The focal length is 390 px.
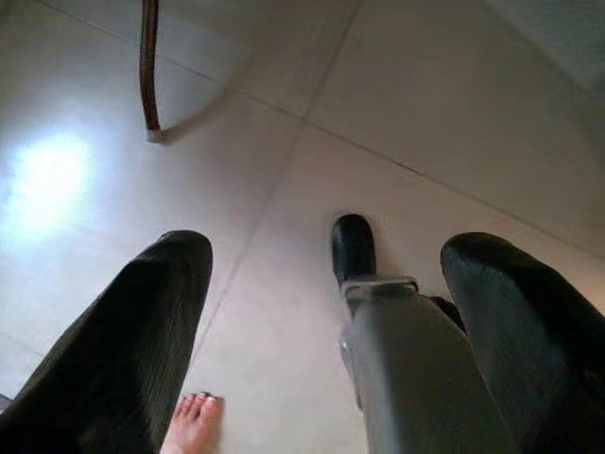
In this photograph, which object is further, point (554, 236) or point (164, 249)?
point (554, 236)

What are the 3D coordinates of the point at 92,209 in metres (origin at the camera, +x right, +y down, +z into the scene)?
(-0.357, -0.028, 0.638)

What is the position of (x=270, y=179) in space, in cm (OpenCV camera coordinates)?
(-5.8, -7.6, 62.3)

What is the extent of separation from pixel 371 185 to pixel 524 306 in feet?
1.85

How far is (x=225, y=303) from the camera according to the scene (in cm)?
64.7

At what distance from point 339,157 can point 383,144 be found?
0.237 feet

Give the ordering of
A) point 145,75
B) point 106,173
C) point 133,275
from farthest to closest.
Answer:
1. point 106,173
2. point 145,75
3. point 133,275

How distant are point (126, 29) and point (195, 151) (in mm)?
221

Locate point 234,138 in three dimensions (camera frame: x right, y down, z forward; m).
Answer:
(-0.115, -0.140, 0.616)

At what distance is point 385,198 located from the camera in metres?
0.62

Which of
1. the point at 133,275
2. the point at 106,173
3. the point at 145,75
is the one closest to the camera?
the point at 133,275

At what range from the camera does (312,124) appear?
24.20 inches

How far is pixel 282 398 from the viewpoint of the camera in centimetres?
65.7

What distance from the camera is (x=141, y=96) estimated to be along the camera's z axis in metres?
0.56

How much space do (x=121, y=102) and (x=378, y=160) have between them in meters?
0.43

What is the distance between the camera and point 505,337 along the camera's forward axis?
74mm

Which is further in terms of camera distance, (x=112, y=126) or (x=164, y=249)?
(x=112, y=126)

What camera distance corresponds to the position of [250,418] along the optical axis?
0.66 metres

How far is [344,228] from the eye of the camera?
60.4 centimetres

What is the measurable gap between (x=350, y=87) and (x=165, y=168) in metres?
0.32

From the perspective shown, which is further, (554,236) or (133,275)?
(554,236)

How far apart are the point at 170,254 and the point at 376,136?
57.0cm

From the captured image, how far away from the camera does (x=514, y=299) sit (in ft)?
0.23
